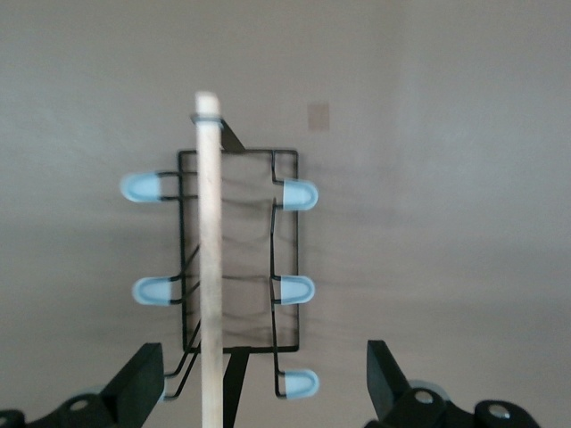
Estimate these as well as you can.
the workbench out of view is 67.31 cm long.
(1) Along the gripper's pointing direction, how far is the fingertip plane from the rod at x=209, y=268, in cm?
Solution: 4.9
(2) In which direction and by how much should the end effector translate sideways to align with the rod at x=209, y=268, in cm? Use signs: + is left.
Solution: 3.8
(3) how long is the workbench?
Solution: 67.31 cm
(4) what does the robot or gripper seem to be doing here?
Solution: it seems to be reaching toward a black wire rack.
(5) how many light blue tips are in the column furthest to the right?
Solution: three of them
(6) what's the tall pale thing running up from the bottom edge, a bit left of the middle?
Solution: it's a whitish rod that looks like wood.
